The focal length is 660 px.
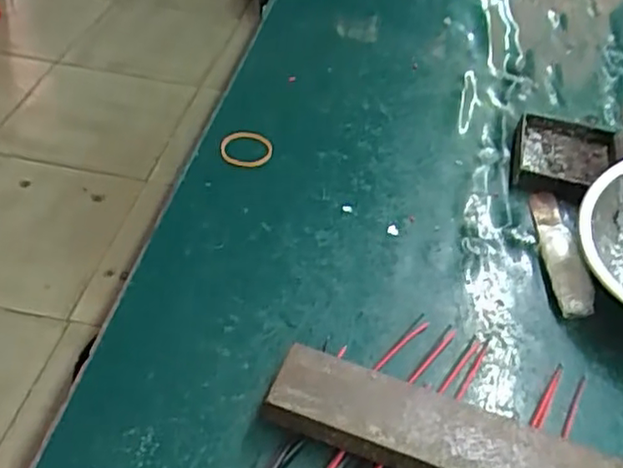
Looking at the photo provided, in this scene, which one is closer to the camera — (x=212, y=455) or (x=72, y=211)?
(x=212, y=455)

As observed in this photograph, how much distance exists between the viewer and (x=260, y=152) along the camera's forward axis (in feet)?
1.411

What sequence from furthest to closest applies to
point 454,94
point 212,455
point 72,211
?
point 72,211 → point 454,94 → point 212,455

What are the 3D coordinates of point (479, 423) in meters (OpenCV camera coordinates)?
(0.072, 0.081, 0.284)

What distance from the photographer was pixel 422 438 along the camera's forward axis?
0.904ft

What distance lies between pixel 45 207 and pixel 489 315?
42.79 inches

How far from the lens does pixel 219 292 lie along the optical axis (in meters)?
0.345

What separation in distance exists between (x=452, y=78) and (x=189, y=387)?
32.8 cm

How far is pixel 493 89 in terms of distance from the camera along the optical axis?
499 mm

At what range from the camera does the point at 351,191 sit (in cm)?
40.5

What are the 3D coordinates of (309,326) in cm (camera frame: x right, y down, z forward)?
(-0.1, 4.7, 33.4)

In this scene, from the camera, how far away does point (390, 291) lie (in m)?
0.354

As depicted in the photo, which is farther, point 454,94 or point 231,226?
point 454,94

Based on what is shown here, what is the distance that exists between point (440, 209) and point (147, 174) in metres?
1.049

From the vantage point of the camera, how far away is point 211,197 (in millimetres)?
393

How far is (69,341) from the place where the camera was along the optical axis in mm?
1073

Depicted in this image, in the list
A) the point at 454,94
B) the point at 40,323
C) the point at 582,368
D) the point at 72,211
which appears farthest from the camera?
the point at 72,211

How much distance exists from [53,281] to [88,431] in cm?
93.6

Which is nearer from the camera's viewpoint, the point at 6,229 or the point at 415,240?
the point at 415,240

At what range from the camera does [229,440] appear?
0.288 meters

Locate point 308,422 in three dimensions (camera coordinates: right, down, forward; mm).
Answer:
(-1, 80, 280)

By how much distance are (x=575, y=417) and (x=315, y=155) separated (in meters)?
0.218

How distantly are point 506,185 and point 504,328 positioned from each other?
11.5cm
